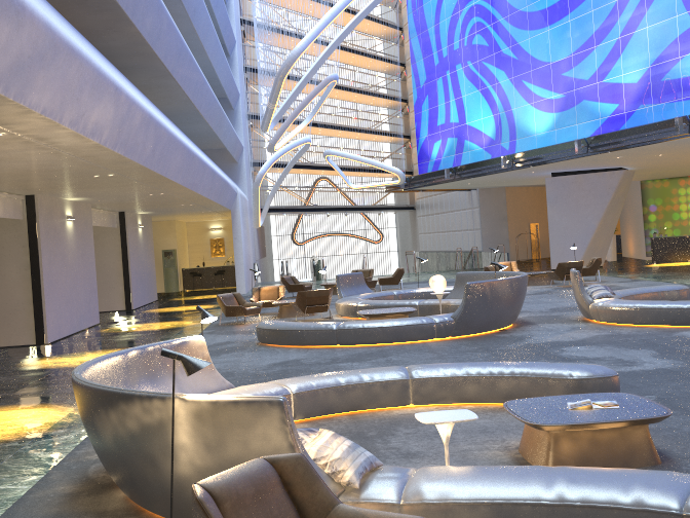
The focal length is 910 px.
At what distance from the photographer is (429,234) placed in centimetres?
6237

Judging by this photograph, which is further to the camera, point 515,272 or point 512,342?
point 515,272

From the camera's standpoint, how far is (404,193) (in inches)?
2542

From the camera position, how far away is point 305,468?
16.0ft

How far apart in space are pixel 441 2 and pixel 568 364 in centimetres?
3615

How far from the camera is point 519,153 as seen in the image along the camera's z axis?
3460cm

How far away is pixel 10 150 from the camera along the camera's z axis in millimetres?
12402

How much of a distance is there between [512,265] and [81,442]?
23.7 m

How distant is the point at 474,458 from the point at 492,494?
93.8 inches

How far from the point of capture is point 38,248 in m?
20.5

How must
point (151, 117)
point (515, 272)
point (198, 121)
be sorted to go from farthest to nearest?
1. point (198, 121)
2. point (515, 272)
3. point (151, 117)

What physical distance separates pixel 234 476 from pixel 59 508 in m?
2.95

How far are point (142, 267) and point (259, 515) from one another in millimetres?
30046

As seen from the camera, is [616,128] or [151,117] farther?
[616,128]

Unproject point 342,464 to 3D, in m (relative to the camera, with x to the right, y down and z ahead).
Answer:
(-0.02, 1.23, 5.47)

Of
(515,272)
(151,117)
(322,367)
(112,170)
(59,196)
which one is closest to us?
(322,367)

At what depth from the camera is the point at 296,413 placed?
9492 mm

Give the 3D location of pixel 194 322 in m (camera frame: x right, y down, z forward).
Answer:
(-4.02, 1.69, 24.19)

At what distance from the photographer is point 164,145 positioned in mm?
17245

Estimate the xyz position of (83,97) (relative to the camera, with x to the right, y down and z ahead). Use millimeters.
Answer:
(-3155, -1952, 10852)

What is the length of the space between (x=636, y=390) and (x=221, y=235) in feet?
129

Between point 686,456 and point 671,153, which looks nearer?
point 686,456

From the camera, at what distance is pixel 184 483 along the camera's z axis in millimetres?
5841
